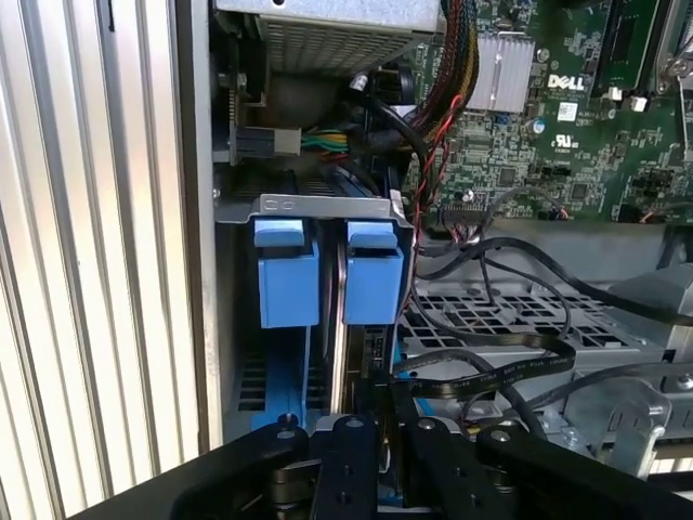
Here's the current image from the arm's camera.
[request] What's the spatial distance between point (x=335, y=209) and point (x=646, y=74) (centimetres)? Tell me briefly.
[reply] I'd say 26.0 centimetres.
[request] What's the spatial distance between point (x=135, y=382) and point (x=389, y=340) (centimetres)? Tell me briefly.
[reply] I'd say 23.2 centimetres.
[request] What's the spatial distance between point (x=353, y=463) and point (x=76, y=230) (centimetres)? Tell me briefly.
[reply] I'd say 26.6 centimetres.
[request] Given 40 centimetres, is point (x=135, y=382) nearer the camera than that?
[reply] yes
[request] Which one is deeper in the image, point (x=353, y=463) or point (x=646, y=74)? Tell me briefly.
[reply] I'd go with point (x=646, y=74).
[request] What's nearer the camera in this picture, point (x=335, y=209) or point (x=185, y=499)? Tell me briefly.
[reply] That's point (x=185, y=499).
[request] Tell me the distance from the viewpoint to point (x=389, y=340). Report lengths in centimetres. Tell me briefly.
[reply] Close to 17.2 centimetres.
